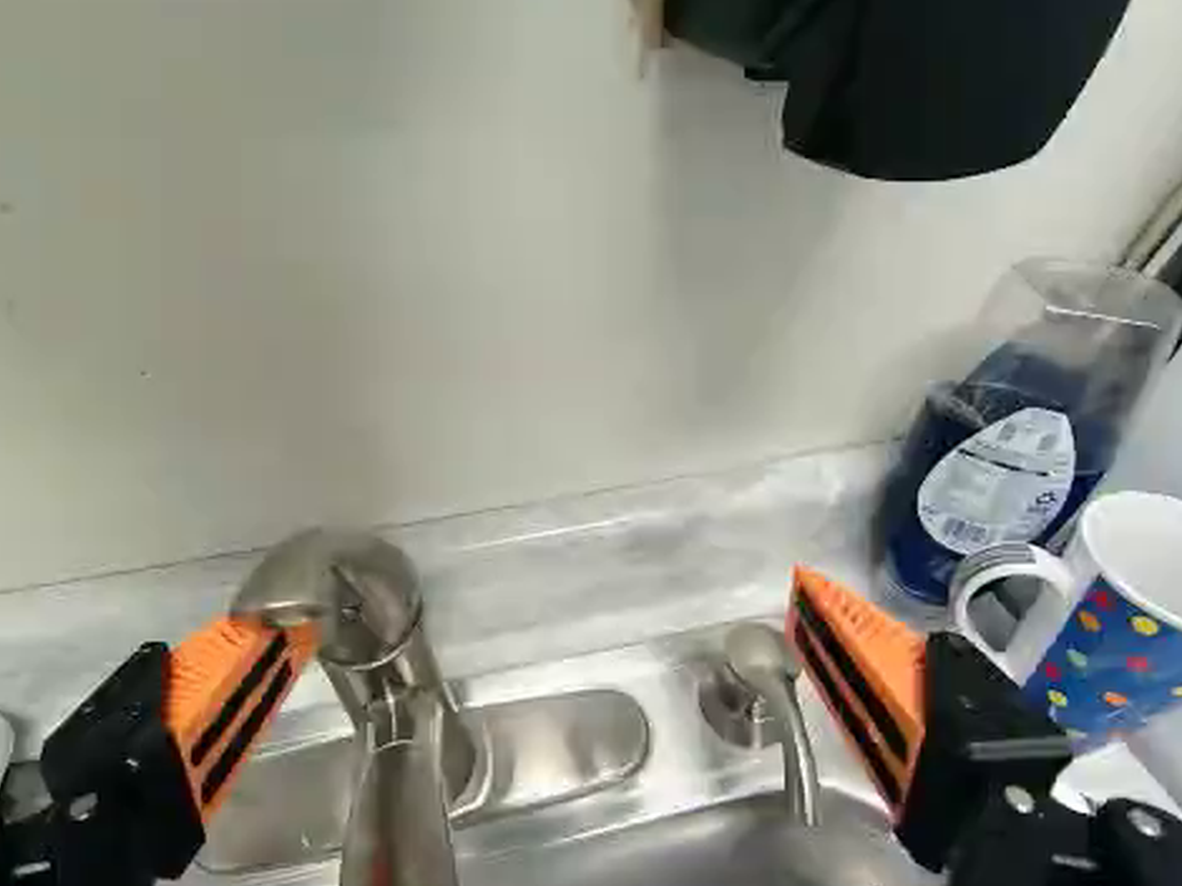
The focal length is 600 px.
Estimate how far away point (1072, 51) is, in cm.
15.9
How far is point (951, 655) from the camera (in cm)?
12.5
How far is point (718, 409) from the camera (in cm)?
35.0
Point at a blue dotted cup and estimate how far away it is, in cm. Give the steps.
Location: (1163, 597)
Edges: (1079, 518), (1181, 700)
Size in the image = √((1181 − 1079)² + (700 − 518)²) = 209 px
Real size ≈ 9.2 cm
Depth = focal length × real size ÷ size in the image = 600 × 9.2 ÷ 209 = 26.4 cm
